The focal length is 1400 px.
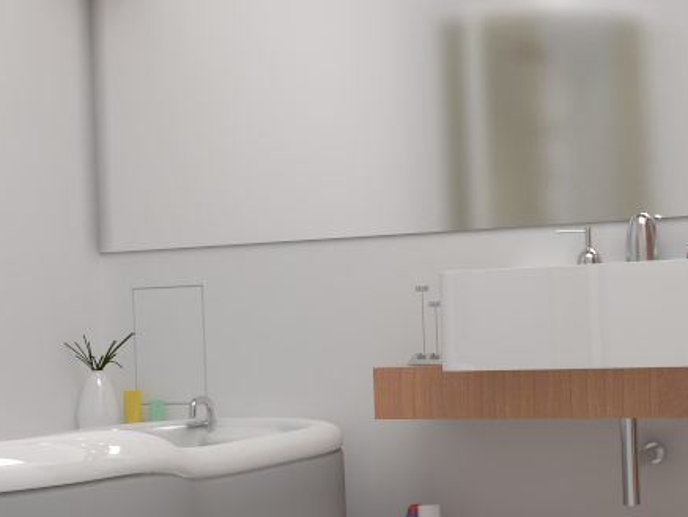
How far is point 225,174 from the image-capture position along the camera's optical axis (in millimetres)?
3913

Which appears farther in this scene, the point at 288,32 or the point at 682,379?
the point at 288,32

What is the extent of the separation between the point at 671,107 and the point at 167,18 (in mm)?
1483

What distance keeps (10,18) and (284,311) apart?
42.2 inches

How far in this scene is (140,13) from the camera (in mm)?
4048

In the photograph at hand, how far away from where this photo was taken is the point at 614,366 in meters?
2.86

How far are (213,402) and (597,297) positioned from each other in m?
1.42

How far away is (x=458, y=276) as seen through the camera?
9.89 ft

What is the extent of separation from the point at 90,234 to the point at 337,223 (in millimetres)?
780

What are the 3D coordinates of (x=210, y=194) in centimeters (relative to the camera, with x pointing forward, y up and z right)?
(394, 18, -37)

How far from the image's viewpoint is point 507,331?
117 inches

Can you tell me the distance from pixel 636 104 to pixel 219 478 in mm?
1359

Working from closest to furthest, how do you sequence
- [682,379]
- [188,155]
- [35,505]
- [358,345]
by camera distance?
[35,505], [682,379], [358,345], [188,155]

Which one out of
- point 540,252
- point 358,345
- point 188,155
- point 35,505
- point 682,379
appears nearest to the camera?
point 35,505

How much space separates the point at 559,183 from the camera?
3476 mm

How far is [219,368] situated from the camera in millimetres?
3922

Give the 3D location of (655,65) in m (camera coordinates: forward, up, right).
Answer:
(3.37, 0.47, 0.76)

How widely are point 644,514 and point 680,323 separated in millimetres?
761

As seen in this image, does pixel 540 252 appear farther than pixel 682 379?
Yes

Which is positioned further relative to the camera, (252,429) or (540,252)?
(252,429)

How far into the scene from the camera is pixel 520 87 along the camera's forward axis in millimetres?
3528

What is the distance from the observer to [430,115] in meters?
3.64

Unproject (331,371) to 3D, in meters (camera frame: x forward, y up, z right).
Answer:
(3.76, -0.30, -0.03)
